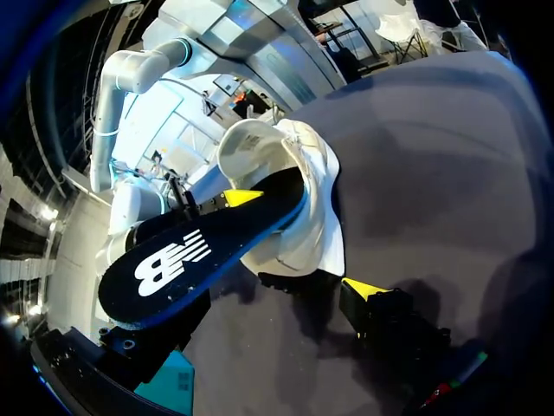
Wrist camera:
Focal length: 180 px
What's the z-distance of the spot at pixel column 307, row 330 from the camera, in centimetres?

17.7 centimetres

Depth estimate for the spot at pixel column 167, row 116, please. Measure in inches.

63.3 inches

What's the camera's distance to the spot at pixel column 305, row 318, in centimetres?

18.8 centimetres

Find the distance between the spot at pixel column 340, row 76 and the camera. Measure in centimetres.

59.9 centimetres

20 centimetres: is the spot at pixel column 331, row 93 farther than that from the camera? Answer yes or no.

Yes

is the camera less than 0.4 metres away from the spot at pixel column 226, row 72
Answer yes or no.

No

